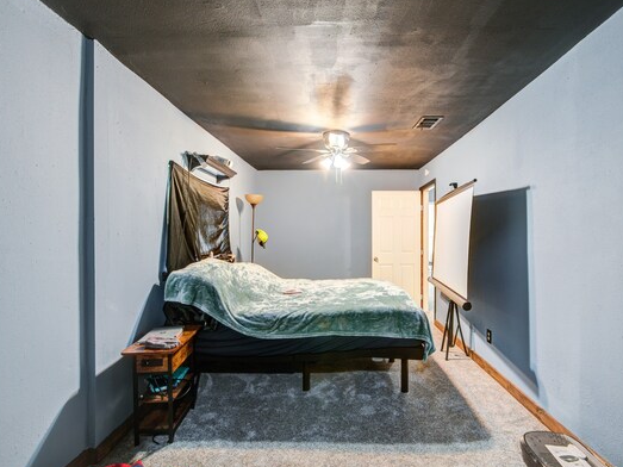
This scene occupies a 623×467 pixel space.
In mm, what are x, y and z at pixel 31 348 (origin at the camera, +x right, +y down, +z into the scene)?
(-1307, 544, 1529)

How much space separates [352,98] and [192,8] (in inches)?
52.7

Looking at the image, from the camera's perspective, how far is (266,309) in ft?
8.62

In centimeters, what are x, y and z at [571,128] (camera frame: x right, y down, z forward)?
(163, -66, 180)

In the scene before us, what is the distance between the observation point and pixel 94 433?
1.85 m

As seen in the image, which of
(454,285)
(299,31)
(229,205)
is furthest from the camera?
(229,205)

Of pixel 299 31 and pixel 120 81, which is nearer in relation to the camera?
pixel 299 31

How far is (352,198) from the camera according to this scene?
562cm

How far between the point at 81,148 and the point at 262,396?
216cm

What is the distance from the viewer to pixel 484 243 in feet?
9.48

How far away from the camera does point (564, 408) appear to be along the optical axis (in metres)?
1.81

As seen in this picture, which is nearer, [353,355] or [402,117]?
[353,355]

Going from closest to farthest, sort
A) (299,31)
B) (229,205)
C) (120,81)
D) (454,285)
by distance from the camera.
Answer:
(299,31), (120,81), (454,285), (229,205)

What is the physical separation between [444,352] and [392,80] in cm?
286

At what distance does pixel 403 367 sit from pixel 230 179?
10.6ft

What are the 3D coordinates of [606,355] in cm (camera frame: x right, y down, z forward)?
(161, 66, 151)

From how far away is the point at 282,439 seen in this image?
1987 mm

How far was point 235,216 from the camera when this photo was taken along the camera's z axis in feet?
15.1

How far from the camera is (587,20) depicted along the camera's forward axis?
1.52 meters

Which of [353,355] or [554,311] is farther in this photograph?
[353,355]

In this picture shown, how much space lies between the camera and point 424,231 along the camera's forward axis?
17.3 feet

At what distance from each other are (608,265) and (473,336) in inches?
73.0

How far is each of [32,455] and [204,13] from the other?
7.49 ft
